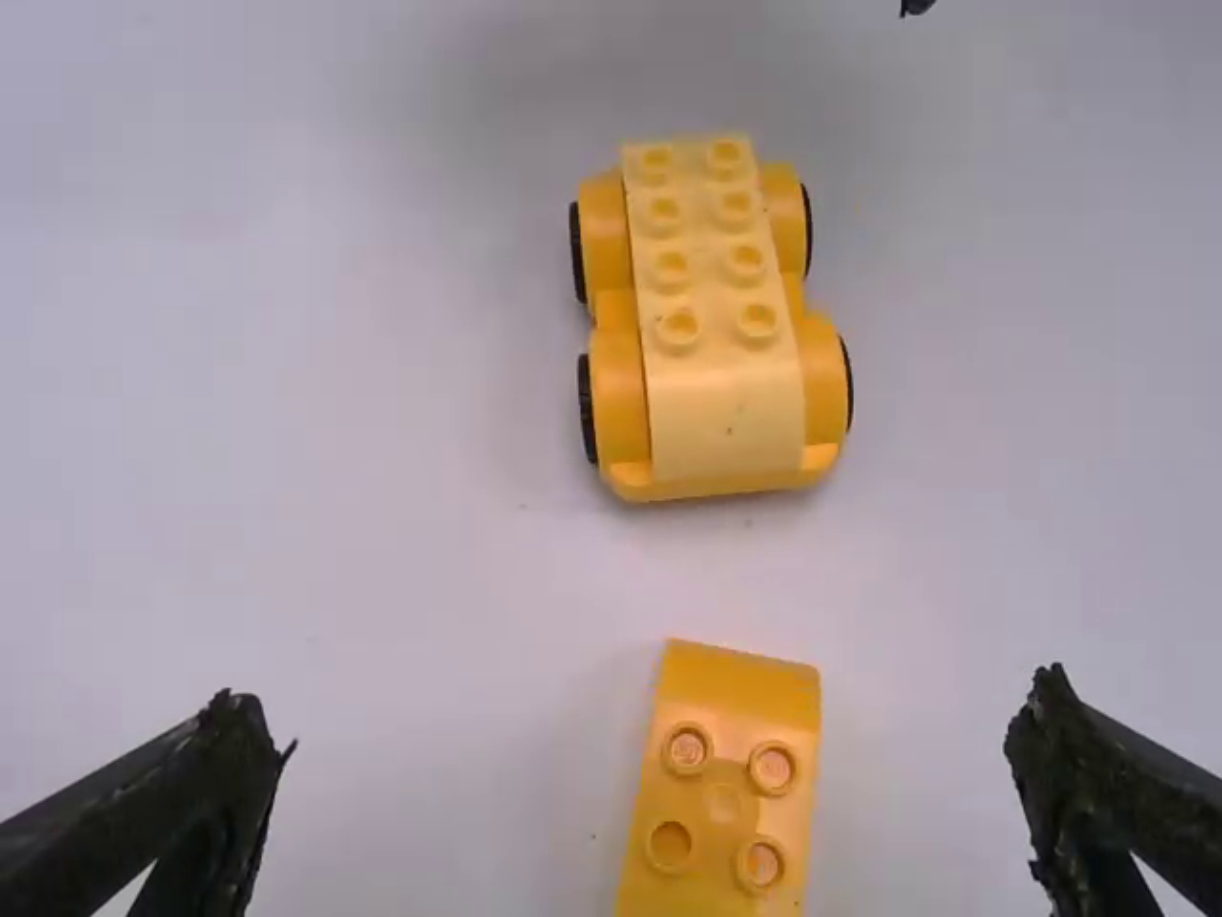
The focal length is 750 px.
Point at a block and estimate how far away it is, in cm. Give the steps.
Pixel: (722, 795)
Endpoints: (640, 777), (814, 800)
Size in the image = sqrt((814 - 640)**2 + (800 - 777)**2) = 176 px
True size ~ 3.2 cm
Depth = focal length * true size / size in the image = 750 * 3.2 / 176 = 13.6 cm
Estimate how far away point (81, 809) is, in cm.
6.5
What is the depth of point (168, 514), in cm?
18.8
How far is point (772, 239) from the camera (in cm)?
17.3
